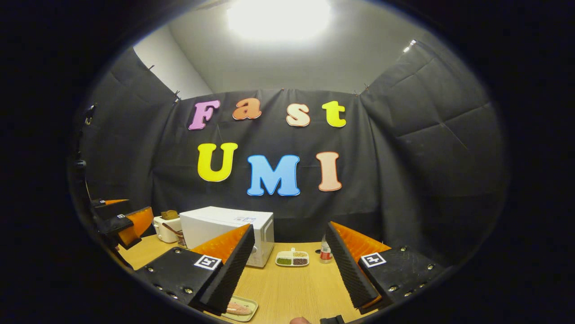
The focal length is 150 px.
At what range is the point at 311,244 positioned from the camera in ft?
2.379

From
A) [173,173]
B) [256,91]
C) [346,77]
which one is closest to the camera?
[173,173]

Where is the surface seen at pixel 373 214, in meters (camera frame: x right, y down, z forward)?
(0.597, 0.387, 0.815)

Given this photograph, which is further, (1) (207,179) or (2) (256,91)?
(2) (256,91)

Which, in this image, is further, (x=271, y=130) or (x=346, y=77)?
(x=346, y=77)

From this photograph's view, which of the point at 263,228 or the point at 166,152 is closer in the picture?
the point at 263,228

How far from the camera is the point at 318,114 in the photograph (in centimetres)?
107.5

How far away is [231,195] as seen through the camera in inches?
35.62

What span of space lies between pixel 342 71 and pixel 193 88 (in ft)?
8.609

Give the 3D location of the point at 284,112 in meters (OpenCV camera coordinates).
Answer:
(-0.028, -0.473, 1.067)

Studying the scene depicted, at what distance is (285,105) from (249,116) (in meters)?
0.307

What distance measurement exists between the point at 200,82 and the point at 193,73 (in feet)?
0.935

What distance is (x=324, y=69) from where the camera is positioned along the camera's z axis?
184.4 cm

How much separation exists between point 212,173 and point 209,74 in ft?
8.062

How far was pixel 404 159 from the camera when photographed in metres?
0.636

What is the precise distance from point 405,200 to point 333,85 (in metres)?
2.469

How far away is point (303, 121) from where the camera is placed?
104.9cm

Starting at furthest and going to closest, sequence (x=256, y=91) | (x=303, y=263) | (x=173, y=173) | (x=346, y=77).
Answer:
(x=346, y=77)
(x=256, y=91)
(x=173, y=173)
(x=303, y=263)

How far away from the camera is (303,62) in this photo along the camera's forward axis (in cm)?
174.3

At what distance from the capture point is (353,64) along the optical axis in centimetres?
159.5

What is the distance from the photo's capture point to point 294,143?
100.2cm

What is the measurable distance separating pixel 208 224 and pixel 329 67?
266.6 cm

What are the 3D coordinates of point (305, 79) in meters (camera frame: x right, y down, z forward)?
(0.303, -1.721, 2.105)
